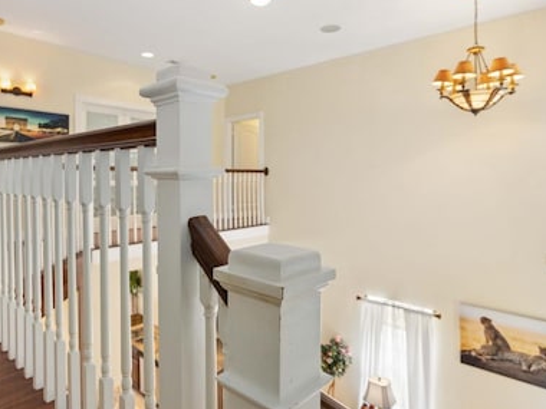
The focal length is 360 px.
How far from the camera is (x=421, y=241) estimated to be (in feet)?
15.5

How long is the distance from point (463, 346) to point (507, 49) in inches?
133

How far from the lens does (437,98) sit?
448cm

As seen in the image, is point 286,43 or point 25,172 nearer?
point 25,172

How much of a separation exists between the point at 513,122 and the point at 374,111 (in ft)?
5.14

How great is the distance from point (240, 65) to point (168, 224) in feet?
17.4

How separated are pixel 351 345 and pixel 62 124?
5.10 metres

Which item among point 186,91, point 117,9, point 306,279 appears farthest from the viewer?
point 117,9

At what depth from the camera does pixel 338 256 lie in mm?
5441

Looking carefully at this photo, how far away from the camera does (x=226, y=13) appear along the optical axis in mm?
3701

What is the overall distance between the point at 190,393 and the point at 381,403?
4.81 metres

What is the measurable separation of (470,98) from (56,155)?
3.49 m

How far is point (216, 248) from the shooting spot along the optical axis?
2.32 feet

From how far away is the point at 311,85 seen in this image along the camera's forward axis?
5573 millimetres

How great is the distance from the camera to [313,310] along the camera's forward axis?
0.58m

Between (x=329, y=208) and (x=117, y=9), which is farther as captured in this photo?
(x=329, y=208)

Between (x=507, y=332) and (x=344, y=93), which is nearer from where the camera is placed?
(x=507, y=332)

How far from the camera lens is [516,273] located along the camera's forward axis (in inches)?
163

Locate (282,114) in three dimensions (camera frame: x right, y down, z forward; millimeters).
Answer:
(128, -1531, 5946)

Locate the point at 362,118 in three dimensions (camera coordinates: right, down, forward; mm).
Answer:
(1229, -1226, 5085)

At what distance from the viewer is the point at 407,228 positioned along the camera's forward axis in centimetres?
482

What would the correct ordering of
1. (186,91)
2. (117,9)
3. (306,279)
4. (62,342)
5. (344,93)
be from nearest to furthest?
(306,279)
(186,91)
(62,342)
(117,9)
(344,93)

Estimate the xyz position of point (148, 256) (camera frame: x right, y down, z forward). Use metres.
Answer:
(-0.30, 0.12, 0.85)
